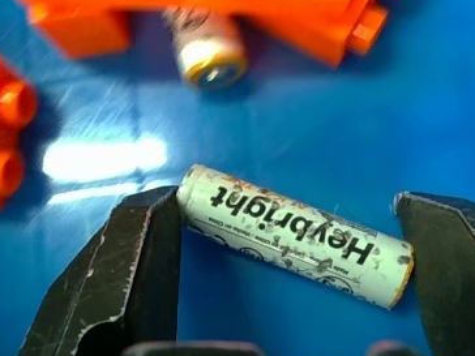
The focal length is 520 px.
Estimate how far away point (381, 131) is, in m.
0.116
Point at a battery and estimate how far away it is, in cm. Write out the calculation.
Pixel: (295, 236)
Endpoints: (176, 193), (409, 280)
Size in pixels = sqrt((409 - 176)^2 + (280 - 193)^2) = 249 px
Actual size: about 4.8 cm
Distance from the camera = focal length * actual size / size in pixels = 520 * 4.8 / 249 = 10.0 cm
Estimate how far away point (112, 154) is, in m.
0.115
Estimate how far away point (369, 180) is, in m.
0.114
